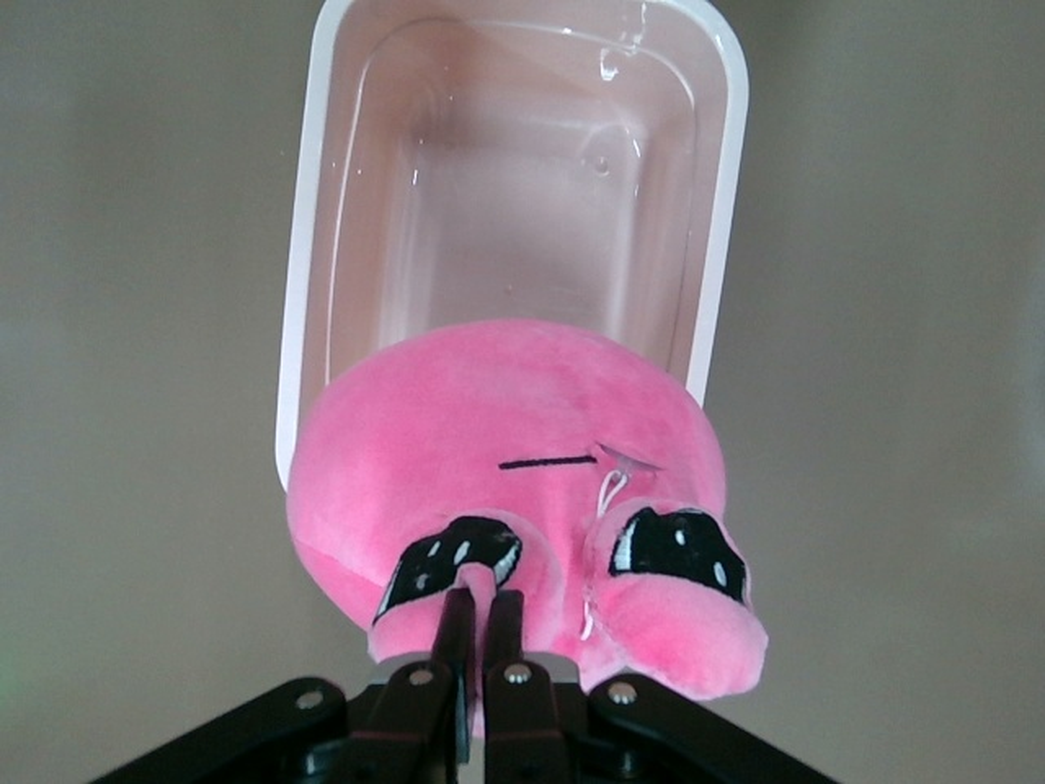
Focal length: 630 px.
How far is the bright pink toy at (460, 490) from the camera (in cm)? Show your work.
Actual size: about 15.1 cm
Endpoints: (293, 467), (724, 527)
Apparent size = sqrt((724 - 293)^2 + (527 - 467)^2) = 435 px
Depth = focal length * actual size / apparent size = 630 * 15.1 / 435 = 21.9 cm
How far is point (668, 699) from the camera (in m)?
0.108
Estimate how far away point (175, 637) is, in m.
0.513
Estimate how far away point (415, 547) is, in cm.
17.6
